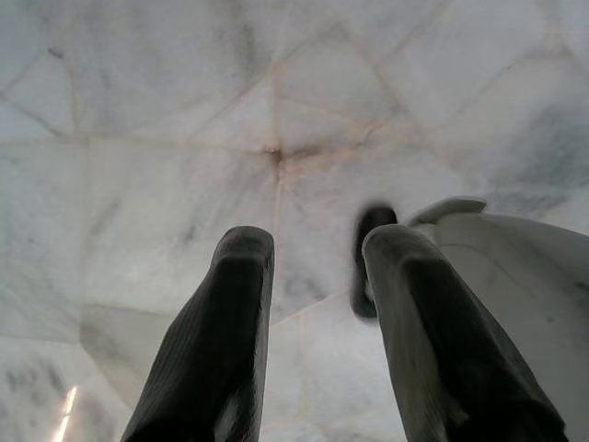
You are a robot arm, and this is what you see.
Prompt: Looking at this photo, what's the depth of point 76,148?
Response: Looks like 67.2 cm.

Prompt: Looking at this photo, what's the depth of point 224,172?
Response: Looks like 64.4 cm.

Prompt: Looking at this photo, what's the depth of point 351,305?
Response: Looks like 63.6 cm.

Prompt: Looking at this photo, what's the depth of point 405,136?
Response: Looks like 60.3 cm.

